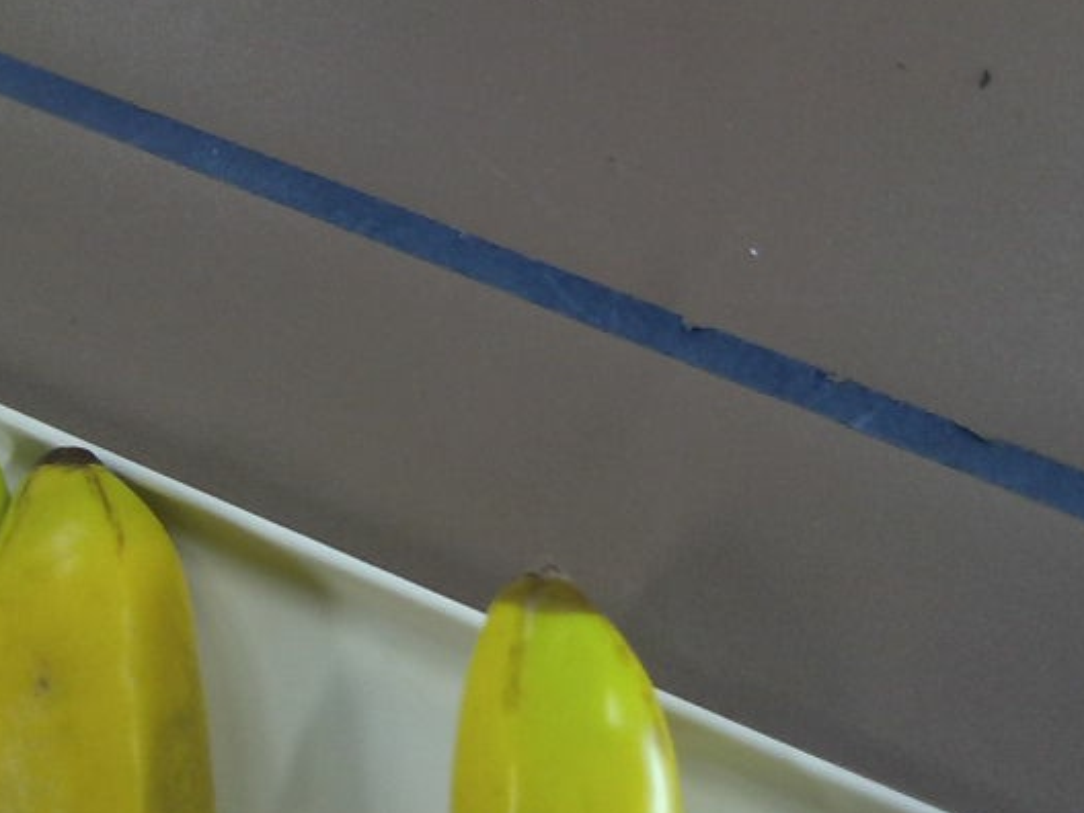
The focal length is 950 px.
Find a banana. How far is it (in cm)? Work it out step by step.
Pixel: (567, 803)
Endpoints: (456, 739), (670, 739)
Apparent span = 670 - 456 = 214 px
Real span ≈ 3.3 cm
Depth = focal length · real span / apparent span = 950 · 3.3 / 214 = 14.6 cm
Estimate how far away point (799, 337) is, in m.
0.207
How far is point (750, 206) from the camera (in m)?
0.214
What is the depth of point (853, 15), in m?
0.224
